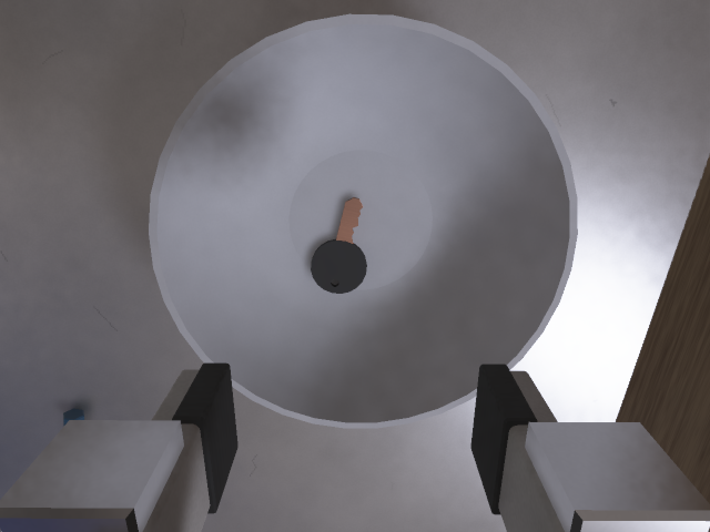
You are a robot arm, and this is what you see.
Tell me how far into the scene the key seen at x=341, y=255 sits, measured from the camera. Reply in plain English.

22.5 cm from the camera.

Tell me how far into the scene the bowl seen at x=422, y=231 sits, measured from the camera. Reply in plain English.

22.6 cm from the camera.

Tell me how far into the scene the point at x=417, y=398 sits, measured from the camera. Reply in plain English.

21.2 cm from the camera.

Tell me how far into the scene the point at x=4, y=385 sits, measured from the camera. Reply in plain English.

25.1 cm from the camera.

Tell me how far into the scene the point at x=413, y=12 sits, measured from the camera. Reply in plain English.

19.9 cm from the camera.

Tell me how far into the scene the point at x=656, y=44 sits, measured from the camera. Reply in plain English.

20.6 cm from the camera.

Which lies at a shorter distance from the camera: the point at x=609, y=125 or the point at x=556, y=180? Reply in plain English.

The point at x=556, y=180, it seems.

